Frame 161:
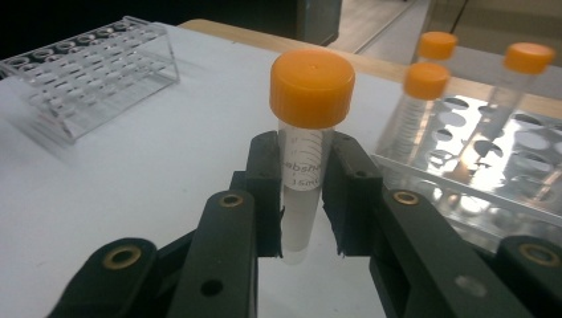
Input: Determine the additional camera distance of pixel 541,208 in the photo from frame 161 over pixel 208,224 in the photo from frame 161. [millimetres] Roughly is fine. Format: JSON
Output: {"value_mm": 85}
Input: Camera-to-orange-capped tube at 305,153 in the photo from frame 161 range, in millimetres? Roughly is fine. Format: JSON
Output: {"value_mm": 74}
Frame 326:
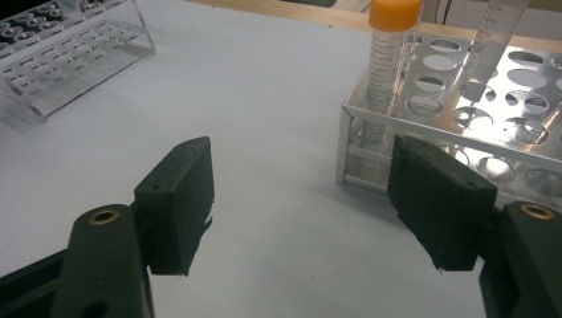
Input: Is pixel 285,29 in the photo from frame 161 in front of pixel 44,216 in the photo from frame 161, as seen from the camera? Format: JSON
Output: {"value": false}
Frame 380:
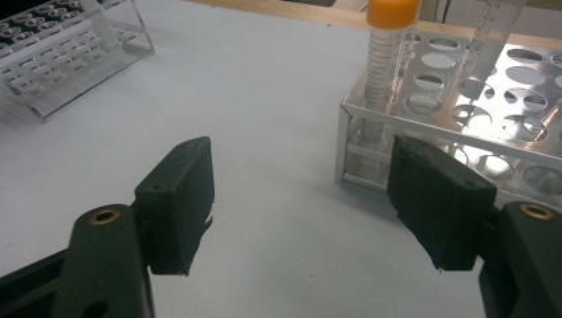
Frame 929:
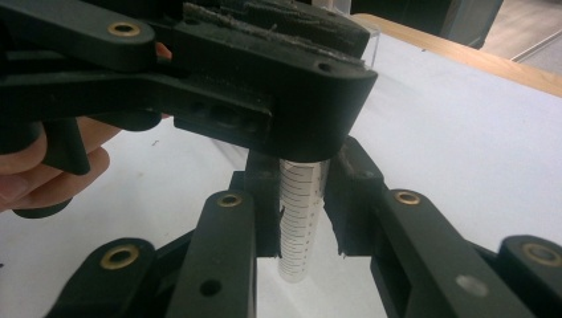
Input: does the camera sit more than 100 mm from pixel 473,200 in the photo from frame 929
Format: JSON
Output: {"value": true}
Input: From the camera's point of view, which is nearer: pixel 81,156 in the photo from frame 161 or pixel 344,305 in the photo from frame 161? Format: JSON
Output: {"value": "pixel 344,305 in the photo from frame 161"}
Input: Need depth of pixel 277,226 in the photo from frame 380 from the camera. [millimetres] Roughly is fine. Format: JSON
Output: {"value_mm": 195}
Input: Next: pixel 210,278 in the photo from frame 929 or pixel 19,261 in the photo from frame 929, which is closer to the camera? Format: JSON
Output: {"value": "pixel 210,278 in the photo from frame 929"}
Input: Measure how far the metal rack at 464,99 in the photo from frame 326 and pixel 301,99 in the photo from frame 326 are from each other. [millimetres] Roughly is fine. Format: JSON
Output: {"value_mm": 154}
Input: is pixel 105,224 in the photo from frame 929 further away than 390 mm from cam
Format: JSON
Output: {"value": false}
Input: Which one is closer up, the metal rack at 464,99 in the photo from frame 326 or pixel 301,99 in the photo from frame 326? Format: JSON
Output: {"value": "metal rack at 464,99 in the photo from frame 326"}
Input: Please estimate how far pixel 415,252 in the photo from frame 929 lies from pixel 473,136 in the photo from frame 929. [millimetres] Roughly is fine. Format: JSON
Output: {"value_mm": 259}
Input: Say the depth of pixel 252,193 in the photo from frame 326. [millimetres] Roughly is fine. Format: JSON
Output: {"value_mm": 216}
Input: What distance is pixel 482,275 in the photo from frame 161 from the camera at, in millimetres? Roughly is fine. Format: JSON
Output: {"value_mm": 48}
